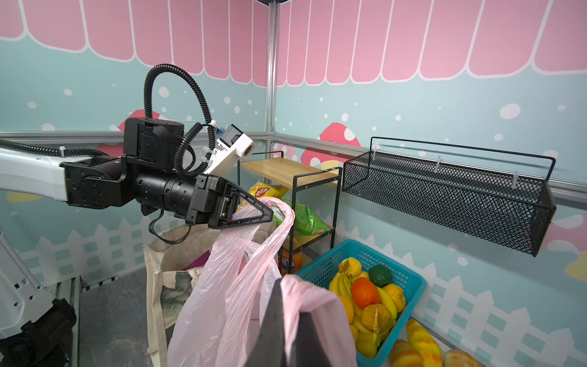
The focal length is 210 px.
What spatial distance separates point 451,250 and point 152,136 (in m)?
0.725

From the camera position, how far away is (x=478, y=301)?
20.67 inches

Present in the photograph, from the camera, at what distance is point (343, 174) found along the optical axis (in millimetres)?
561

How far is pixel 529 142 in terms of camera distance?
0.436m

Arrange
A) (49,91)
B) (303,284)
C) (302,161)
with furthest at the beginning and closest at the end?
1. (302,161)
2. (49,91)
3. (303,284)

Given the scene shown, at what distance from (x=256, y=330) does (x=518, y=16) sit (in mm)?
729

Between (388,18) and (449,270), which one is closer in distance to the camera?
(449,270)

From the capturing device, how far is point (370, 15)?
64.2 cm

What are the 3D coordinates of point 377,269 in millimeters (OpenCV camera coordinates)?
(280, 275, 642)

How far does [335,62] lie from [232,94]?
0.429m

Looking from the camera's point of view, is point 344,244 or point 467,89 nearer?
point 467,89

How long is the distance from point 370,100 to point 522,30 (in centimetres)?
33.3

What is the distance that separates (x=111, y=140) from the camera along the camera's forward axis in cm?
61.8

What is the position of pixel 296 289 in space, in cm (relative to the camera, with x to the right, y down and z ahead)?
(0.3, 4.3, 8.3)

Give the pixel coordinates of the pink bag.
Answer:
[222,302]

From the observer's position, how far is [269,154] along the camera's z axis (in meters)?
1.032

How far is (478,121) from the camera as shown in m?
0.492

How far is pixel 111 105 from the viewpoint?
0.614 m
